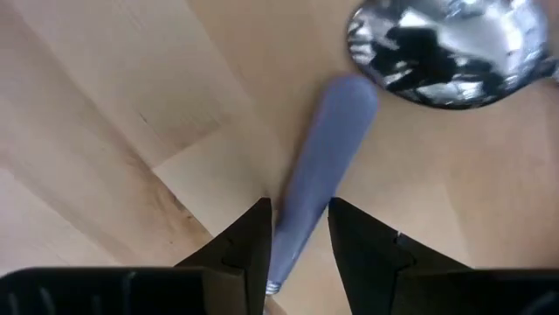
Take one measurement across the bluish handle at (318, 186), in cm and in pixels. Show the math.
Real size ≈ 1.8 cm
Opposite edges: (291, 173), (334, 194)
Size in pixels = √((334 − 291)² + (194 − 173)²) = 48 px
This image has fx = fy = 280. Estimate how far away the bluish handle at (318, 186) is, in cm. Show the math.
Depth = focal length × real size ÷ size in pixels = 280 × 1.8 ÷ 48 = 10.5 cm
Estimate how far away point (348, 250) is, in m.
0.087
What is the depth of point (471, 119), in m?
0.094
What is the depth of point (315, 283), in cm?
13.1
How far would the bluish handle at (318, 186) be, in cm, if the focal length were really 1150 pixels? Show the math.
Depth = focal length × real size ÷ size in pixels = 1150 × 1.8 ÷ 48 = 43.1 cm
